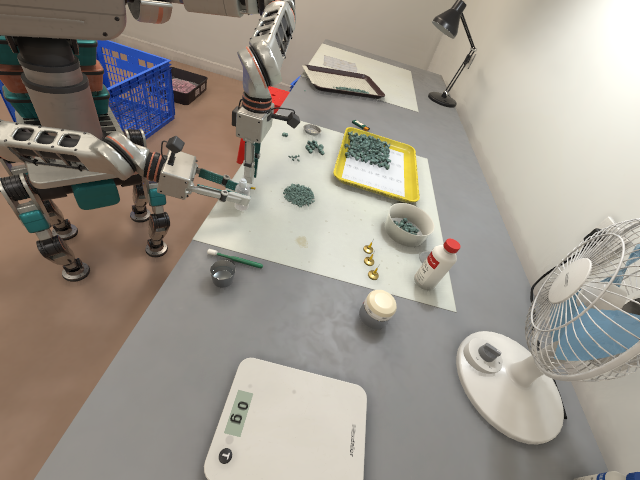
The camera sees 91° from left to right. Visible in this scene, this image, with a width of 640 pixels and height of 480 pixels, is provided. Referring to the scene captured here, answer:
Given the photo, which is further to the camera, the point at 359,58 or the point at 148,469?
the point at 359,58

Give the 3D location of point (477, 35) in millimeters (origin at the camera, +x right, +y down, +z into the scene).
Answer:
(938, -1218, 1859)

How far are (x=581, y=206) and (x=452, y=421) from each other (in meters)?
0.652

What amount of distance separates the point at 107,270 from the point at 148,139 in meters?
1.131

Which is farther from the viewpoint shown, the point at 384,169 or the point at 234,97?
the point at 234,97

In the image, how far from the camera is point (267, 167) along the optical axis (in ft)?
3.089

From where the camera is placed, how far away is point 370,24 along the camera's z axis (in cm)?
269.9

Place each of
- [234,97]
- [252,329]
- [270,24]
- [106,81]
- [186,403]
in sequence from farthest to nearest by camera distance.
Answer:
[234,97], [106,81], [270,24], [252,329], [186,403]

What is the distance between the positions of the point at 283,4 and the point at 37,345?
1.382 meters

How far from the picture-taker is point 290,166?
3.195 ft

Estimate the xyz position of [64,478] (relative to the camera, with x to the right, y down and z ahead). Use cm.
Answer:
(-31.6, 29.5, 38.6)

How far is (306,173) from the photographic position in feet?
3.174

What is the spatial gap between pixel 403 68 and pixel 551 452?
2.189 meters

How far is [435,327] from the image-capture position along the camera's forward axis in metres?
0.675

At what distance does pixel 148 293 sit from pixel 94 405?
102.0 centimetres

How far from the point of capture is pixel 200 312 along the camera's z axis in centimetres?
57.6

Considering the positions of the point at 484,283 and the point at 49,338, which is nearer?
the point at 484,283

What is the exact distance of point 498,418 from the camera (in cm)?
54.9

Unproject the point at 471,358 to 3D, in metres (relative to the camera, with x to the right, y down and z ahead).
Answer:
(0.292, 0.229, 0.602)

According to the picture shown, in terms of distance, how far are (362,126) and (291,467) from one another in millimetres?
1174

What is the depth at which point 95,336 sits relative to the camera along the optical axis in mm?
1198

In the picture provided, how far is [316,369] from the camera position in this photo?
1.812 feet

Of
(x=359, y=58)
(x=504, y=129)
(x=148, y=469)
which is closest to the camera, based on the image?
(x=148, y=469)
